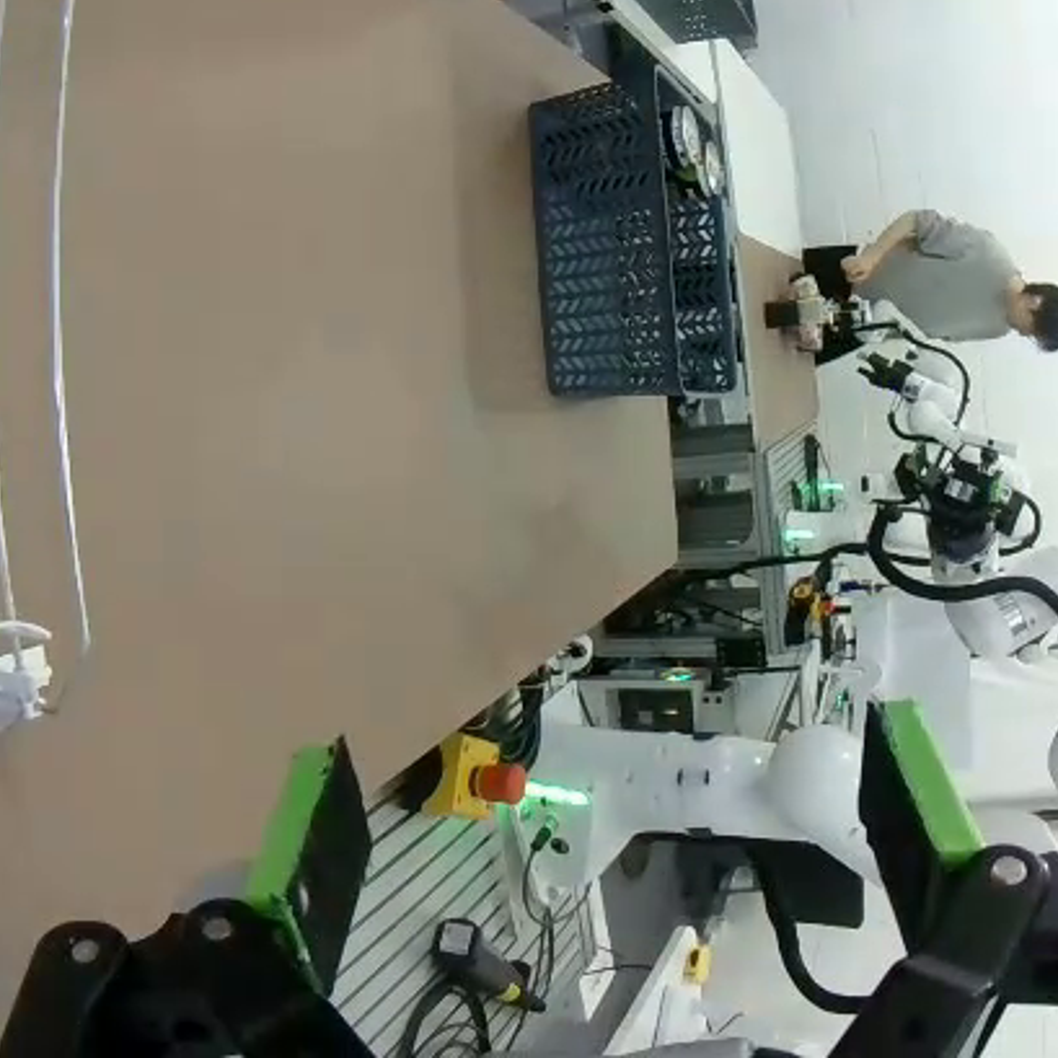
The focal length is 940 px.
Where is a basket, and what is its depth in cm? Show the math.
Pixel: (632, 257)
Edge pixels: (625, 90), (642, 395)
Size in the image = sqrt((642 - 625)**2 + (395 - 90)**2) = 305 px
Actual size ~ 27.4 cm
Distance from the camera = focal length * actual size / size in the image = 940 * 27.4 / 305 = 84.4 cm
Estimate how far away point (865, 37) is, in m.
3.907
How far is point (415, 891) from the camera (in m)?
0.821
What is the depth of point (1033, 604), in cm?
101.1
